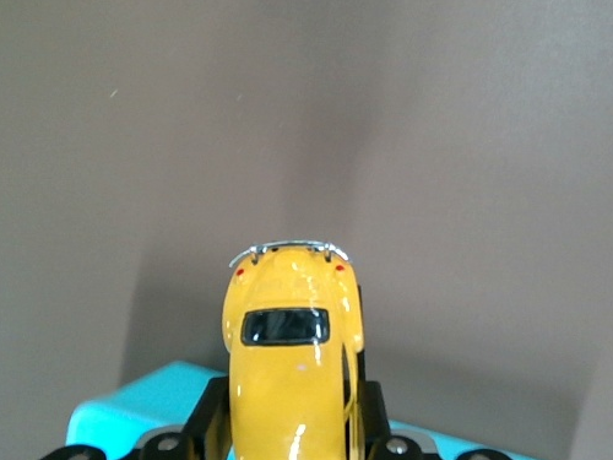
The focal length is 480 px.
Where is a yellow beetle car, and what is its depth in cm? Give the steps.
Position in the image: (292, 309)
Edges: (229, 383), (357, 383)
Size in the image = 357 - 229 = 128 px
Physical size ≈ 3.8 cm
Distance = focal length · physical size / size in the image = 480 · 3.8 / 128 = 14.2 cm
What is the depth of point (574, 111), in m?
0.306
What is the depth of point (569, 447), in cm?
32.3
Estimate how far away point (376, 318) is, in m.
0.333
